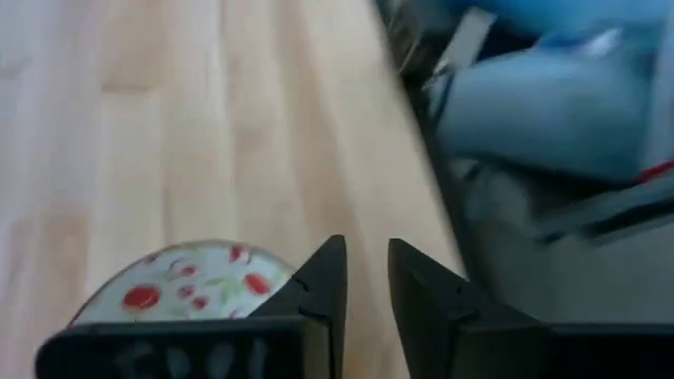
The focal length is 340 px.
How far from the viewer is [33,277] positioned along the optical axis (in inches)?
8.27

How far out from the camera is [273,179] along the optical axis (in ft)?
0.848

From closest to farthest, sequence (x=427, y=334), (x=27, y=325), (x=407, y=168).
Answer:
(x=427, y=334), (x=27, y=325), (x=407, y=168)

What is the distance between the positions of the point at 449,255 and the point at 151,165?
0.758 ft

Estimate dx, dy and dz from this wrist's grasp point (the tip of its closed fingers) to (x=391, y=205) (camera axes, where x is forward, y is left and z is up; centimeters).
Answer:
(15.6, -3.0, 0.9)

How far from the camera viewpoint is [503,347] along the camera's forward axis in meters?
0.045

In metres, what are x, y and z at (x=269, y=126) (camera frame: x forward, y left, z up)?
(0.275, 0.057, 0.053)

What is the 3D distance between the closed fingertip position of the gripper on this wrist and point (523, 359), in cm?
6.9

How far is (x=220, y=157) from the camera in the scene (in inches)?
10.20

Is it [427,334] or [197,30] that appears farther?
[197,30]

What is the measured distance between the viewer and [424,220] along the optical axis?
266 mm

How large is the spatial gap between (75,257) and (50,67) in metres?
0.158

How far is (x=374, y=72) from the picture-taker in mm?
312

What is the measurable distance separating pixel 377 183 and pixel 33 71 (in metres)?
0.281

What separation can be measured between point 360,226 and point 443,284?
7.19 inches

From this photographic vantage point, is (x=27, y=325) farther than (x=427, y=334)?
Yes

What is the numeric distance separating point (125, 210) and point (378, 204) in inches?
7.10

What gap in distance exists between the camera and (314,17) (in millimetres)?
327

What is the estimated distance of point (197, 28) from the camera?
0.300m

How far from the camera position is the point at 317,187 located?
26.2 cm

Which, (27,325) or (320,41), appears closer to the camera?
(27,325)

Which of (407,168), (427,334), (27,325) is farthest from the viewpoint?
(407,168)

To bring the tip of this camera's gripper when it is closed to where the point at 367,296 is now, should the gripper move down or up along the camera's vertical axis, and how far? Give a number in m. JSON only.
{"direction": "down", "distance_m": 0.053}

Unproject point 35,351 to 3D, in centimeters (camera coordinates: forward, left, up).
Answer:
(19.6, 17.7, -9.2)

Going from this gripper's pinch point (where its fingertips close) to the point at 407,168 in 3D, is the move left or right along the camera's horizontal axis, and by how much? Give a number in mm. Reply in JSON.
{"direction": "right", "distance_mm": 45}

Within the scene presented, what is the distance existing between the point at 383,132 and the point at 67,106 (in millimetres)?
246

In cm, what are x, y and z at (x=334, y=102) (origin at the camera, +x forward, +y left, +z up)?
(29.3, 0.5, 7.7)
